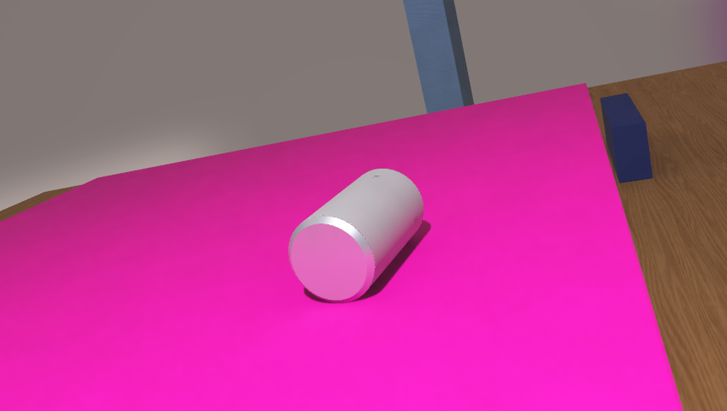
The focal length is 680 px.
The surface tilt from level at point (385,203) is 52 degrees.
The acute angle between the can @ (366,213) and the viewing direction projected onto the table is 26 degrees.
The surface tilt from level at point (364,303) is 0 degrees.
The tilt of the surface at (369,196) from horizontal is 31 degrees.
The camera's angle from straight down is 75 degrees.
